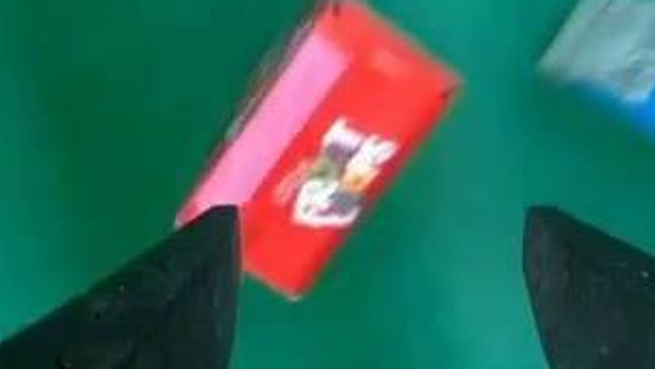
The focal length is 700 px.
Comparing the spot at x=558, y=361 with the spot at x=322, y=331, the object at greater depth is the spot at x=322, y=331.
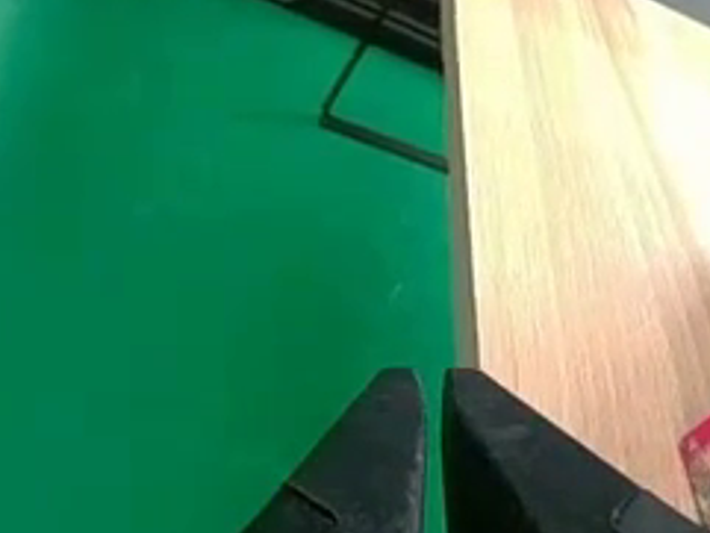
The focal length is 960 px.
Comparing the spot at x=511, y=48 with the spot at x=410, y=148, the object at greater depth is the spot at x=410, y=148.
